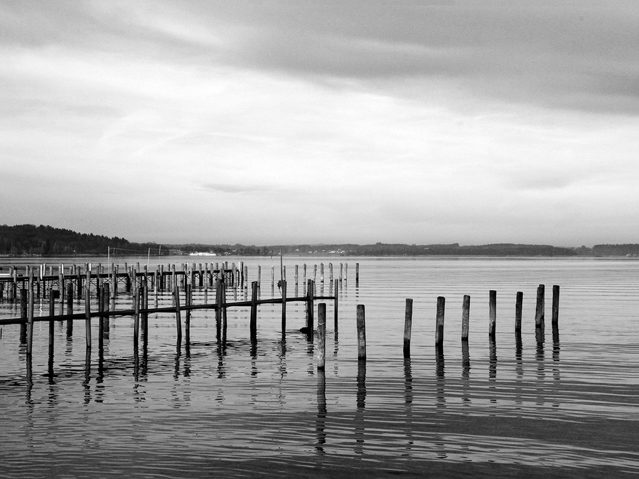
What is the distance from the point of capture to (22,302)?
32.2 m

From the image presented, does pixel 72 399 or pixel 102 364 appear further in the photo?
pixel 102 364

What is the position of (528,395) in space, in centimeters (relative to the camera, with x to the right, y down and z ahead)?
(476, 356, 1719)

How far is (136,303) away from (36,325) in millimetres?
13424

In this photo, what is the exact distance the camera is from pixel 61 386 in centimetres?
1866

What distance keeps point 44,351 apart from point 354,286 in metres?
47.0

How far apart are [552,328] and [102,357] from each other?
17.9m

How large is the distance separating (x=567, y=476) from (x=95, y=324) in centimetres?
2692

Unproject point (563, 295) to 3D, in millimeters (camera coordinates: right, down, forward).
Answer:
(17106, 3964, 53031)

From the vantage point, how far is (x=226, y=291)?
66750mm

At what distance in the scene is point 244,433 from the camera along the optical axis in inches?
548

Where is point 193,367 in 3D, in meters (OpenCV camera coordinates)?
(-3.64, 3.67, 21.73)

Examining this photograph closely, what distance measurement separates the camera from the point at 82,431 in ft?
45.9

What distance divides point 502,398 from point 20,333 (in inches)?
813

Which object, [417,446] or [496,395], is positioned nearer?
[417,446]

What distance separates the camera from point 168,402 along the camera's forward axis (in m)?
16.6

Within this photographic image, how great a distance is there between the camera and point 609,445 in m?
12.9

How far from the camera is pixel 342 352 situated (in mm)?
24500

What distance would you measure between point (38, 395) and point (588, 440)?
472 inches

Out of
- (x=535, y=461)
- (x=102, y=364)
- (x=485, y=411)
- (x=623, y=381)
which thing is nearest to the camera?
(x=535, y=461)

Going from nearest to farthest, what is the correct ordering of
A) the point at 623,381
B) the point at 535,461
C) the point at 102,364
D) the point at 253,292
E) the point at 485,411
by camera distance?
the point at 535,461
the point at 485,411
the point at 623,381
the point at 102,364
the point at 253,292

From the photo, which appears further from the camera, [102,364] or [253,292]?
[253,292]

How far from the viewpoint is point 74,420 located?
1489 centimetres
